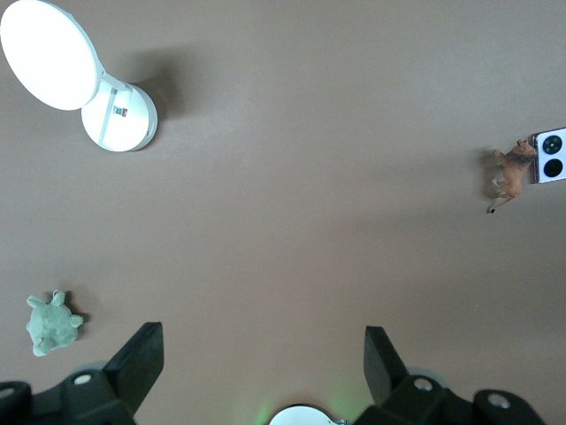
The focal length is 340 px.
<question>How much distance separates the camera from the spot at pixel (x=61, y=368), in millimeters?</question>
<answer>Around 724 millimeters.</answer>
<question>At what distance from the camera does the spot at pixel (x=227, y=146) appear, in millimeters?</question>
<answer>611 millimeters, roughly.</answer>
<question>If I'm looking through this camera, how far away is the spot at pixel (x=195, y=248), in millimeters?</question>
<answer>655 millimeters, roughly.</answer>
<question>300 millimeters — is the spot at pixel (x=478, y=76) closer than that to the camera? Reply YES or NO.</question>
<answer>NO.</answer>
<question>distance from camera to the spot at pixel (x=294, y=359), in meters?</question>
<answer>I'd estimate 0.698 meters.</answer>
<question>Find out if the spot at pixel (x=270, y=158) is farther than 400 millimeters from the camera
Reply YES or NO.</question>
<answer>YES.</answer>
